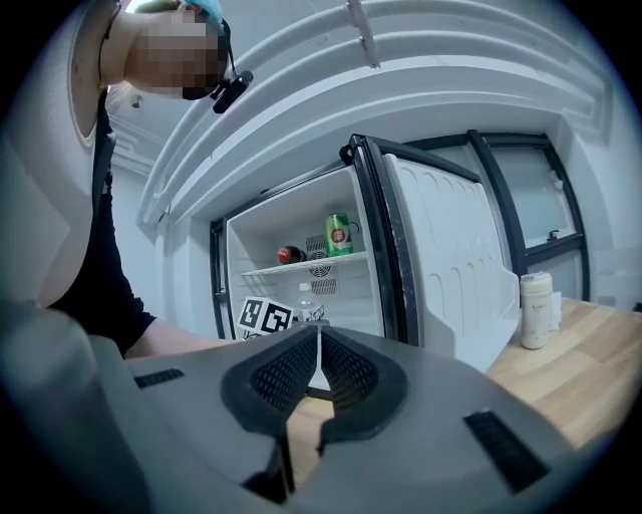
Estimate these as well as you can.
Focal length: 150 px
**Judging by depth only, is the point at (x=209, y=181) nearer to the viewer than the fridge door located at (x=451, y=261)?**
No

**How much distance separates the camera from the point at (x=243, y=136)? Answer in centimetres.**
84.1

**For this image, is the point at (x=378, y=191) less than 30 cm away from the camera?**
Yes

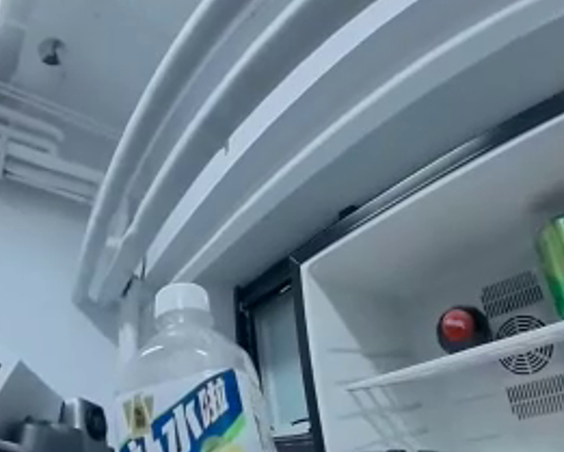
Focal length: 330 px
**Judging by depth only, is the point at (x=223, y=321) nearer to the viewer than the point at (x=314, y=351)?**
No

**How much distance separates the camera from the point at (x=511, y=414)? Answer in centimetres.**
29.9

**For this image, is the point at (x=370, y=407) less than 70 cm away from the camera?**
Yes

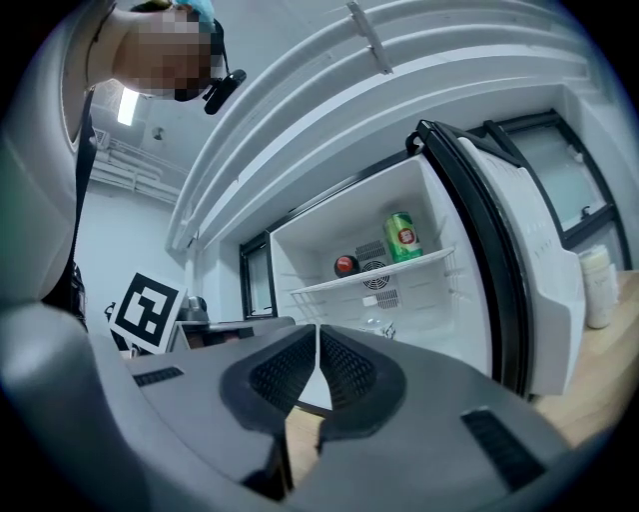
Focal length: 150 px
**Judging by depth only, is the point at (x=223, y=167) nearer to the viewer than the point at (x=286, y=126)?**
No

**How much distance separates the camera from the point at (x=196, y=198)? Answer in centimetres.**
195.8

**For this image, is the point at (x=367, y=173) less than 18 cm away from the camera?**
No

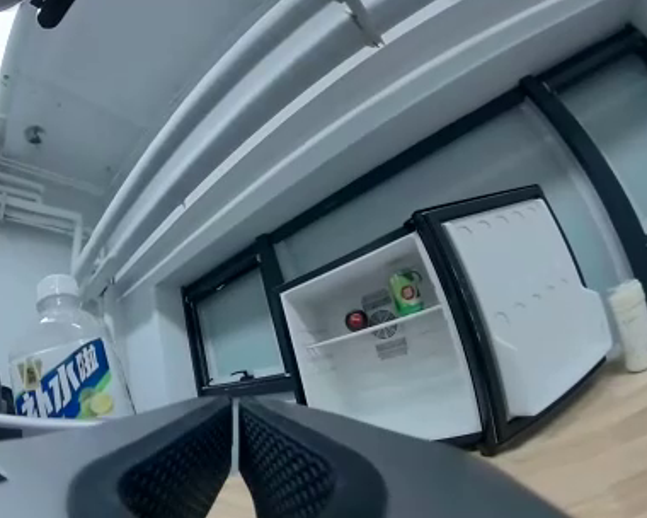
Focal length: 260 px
**Judging by depth only, is the point at (x=249, y=186) nearer to the viewer than the point at (x=319, y=69)?**
No

**How much distance separates the camera from the point at (x=435, y=426)? Answer in centimetres.**
54.3

**For this image, is the point at (x=137, y=172) less than 200 cm away from the camera?**
Yes

